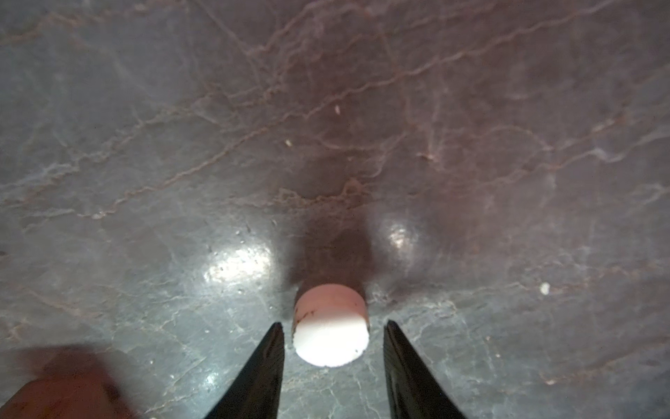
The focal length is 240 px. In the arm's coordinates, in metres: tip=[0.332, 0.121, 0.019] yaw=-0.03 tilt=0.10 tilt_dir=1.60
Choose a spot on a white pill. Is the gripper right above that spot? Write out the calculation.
White pill: at (331, 323)
Going straight down, the gripper lands at: (328, 338)
Gap right in the picture ≈ 0.001 m
Gap up in the picture ≈ 0.008 m
Picture right, in the arm's axes = (cos(yaw), sin(yaw)) = (cos(-0.03), sin(-0.03)) = (1.000, -0.030)
Picture up, in the arm's axes = (-sin(yaw), cos(yaw)) = (0.030, 1.000)
Move = gap right × picture right + gap up × picture up = 0.001 × (1.000, -0.030) + 0.008 × (0.030, 1.000) = (0.001, 0.008) m
Goal = tip + move = (0.332, 0.121) + (0.001, 0.008) = (0.333, 0.129) m
Distance to move = √(0.001² + 0.008²) = 0.008 m
Lined up (within 0.02 m)? 0.008 < 0.02, so yes
